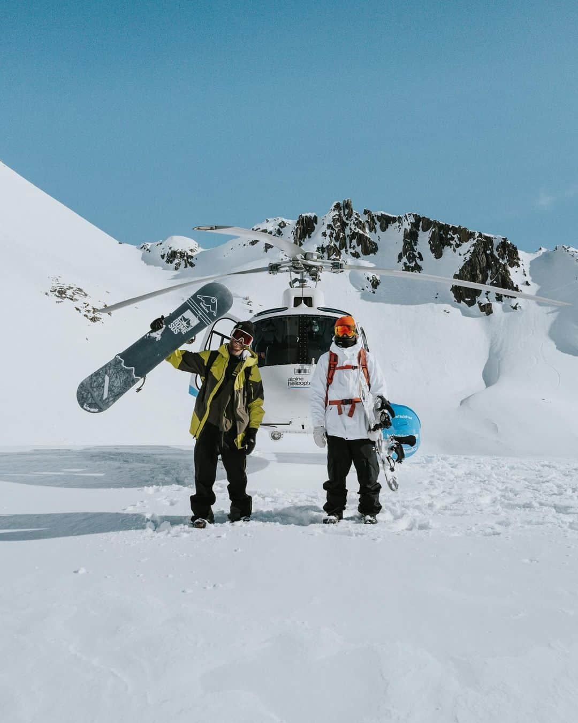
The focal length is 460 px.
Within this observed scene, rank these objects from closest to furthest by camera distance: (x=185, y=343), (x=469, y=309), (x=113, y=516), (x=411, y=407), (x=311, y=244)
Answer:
(x=113, y=516), (x=185, y=343), (x=411, y=407), (x=469, y=309), (x=311, y=244)

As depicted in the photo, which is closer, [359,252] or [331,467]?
[331,467]

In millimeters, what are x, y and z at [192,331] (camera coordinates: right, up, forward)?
(-1154, 361, 5500)

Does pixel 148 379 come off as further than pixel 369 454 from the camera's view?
Yes

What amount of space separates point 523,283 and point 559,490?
53.5 meters

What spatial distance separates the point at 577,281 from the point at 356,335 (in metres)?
54.4

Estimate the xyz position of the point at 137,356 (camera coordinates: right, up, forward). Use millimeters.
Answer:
(-1816, 55, 5531)

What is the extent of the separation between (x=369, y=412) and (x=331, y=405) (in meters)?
0.38

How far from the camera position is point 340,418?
14.6 feet

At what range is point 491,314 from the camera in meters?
47.5

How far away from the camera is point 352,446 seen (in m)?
4.47

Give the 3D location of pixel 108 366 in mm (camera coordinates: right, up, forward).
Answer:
(-2240, -57, 5727)

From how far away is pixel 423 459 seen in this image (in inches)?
334

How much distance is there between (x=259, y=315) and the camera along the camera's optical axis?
704 cm

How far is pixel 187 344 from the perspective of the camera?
5578 mm

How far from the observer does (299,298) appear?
7.36 metres

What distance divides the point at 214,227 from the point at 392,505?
4.04 metres

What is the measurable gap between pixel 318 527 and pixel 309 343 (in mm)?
3171

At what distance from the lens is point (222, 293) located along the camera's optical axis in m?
5.81

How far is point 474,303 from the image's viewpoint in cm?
4894

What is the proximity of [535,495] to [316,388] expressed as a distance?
2.86 meters

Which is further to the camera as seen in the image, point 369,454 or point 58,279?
point 58,279

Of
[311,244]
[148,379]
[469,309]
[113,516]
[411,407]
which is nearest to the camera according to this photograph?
[113,516]
